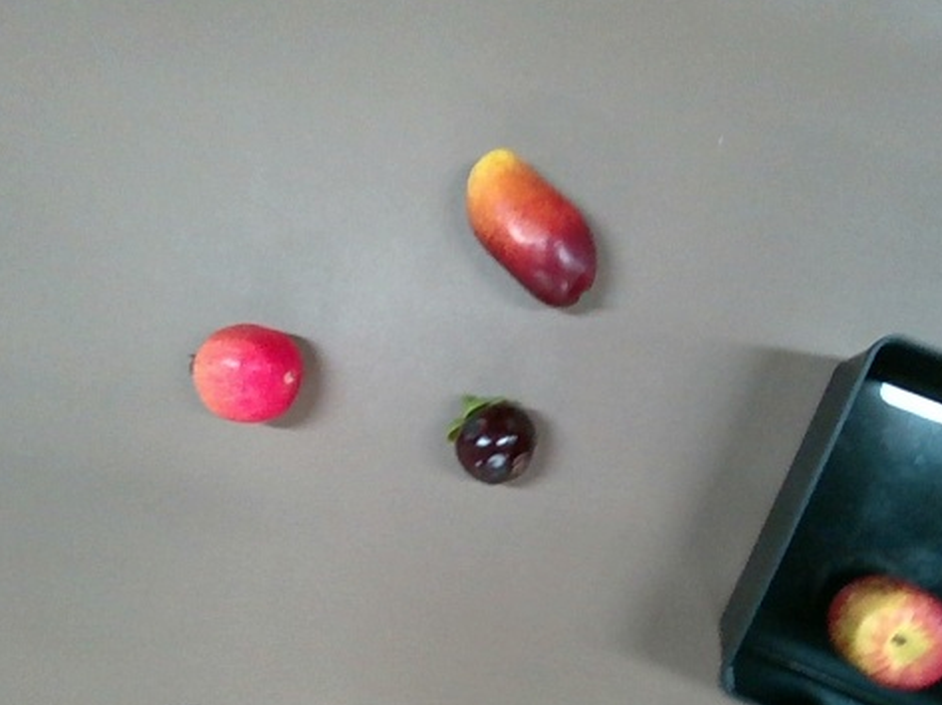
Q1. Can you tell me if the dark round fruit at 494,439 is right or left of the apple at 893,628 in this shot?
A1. left

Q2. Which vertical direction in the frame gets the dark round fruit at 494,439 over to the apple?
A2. down

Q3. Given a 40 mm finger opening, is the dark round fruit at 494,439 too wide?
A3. yes

